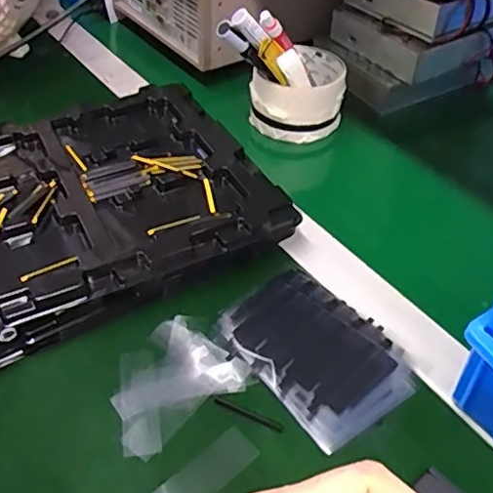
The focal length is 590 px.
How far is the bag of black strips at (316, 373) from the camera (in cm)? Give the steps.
Endpoints: (262, 285), (380, 421)
Actual size ≈ 11.2 cm
Apparent size = √((380 - 262)² + (421 - 285)²) = 180 px
Depth = focal length × actual size / apparent size = 590 × 11.2 / 180 = 36.7 cm
